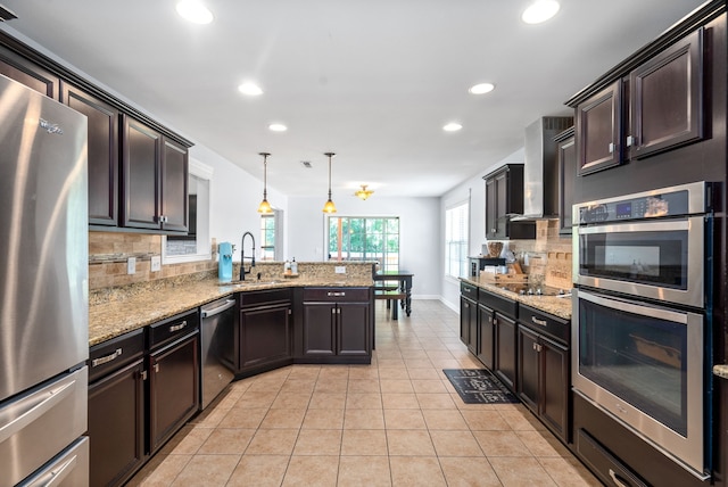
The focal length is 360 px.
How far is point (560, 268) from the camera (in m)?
3.531
